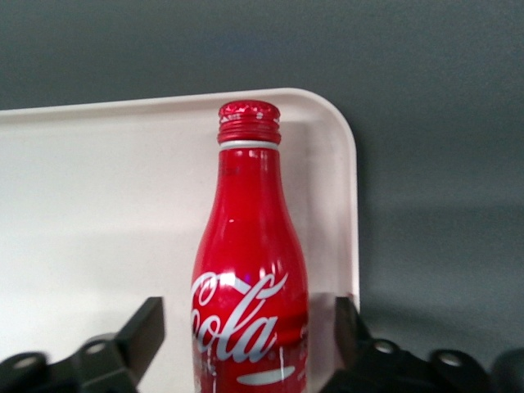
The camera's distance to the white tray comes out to 0.187m.
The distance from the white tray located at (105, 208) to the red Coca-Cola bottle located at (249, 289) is 0.112m.
